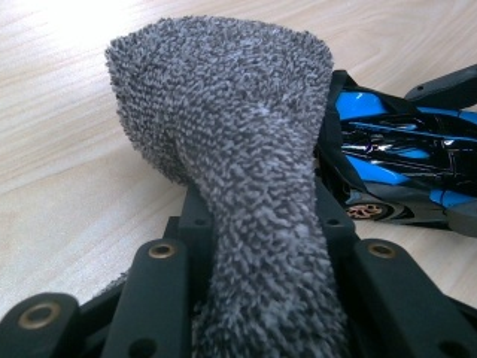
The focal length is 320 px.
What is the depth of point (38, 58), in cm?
17.6
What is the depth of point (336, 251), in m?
0.077
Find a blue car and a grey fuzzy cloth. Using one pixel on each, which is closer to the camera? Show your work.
Blue car: pixel (438, 167), depth ≈ 15.2 cm
Grey fuzzy cloth: pixel (221, 79), depth ≈ 9.1 cm
Compare the depths: 9.1 < 15.2
Closer to the camera: grey fuzzy cloth
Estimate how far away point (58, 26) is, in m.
0.190
